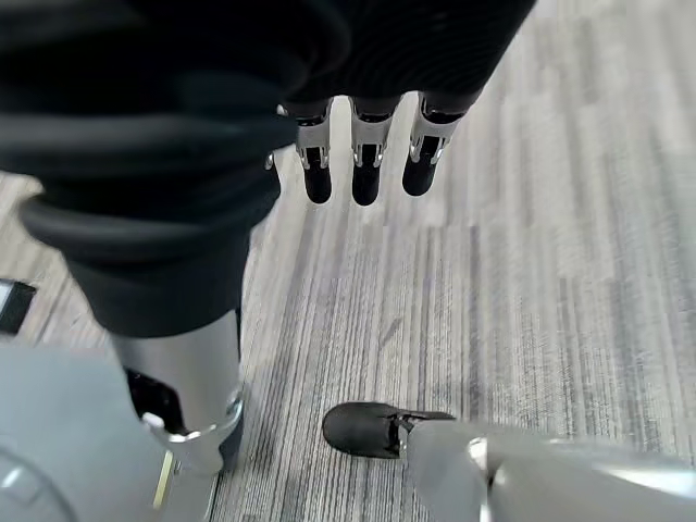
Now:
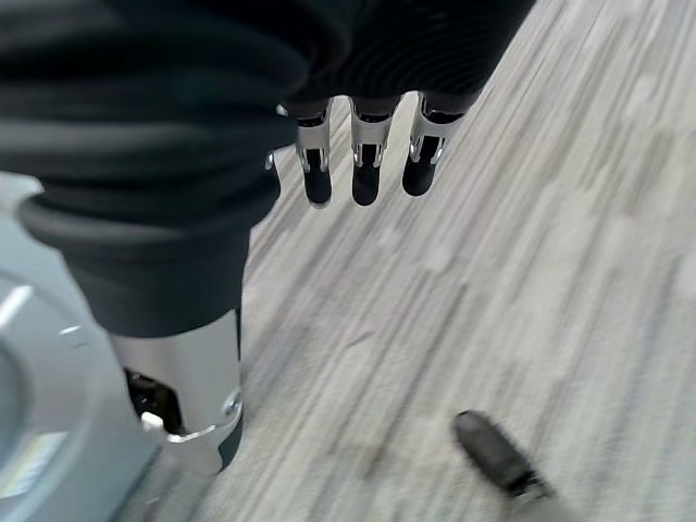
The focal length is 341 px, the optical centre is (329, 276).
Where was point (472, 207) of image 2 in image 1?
hidden
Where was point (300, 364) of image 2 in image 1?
[338, 388]
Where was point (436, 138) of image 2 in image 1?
on the gripper
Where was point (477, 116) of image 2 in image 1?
hidden
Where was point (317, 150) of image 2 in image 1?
on the gripper
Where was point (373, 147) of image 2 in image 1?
on the gripper
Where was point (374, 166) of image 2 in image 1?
on the gripper
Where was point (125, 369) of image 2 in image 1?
on the gripper
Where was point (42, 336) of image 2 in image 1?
out of view
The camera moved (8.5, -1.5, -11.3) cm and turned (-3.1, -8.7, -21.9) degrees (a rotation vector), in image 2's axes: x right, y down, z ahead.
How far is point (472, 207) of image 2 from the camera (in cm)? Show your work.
Match in image 1: hidden, so can't triangulate
Estimated depth: about 68.5 cm
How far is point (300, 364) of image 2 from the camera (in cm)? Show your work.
Match in image 1: (338, 388)
Lens distortion: small
With the camera's turn undone = (338, 388) rotated by (3.1, 8.7, 21.9) degrees = (350, 374)
Shift in x = 350 - 300 = 50 px
Pixels from centre = 350 - 329 = 21 px
Depth = (focal length * move right - pixels from centre * move ahead) / shift = (341 * 8.5 - 21 * (-11.3)) / 50 = (2898.5 - (-237.3)) / 50 = 3135.8 / 50 = 62.7 cm
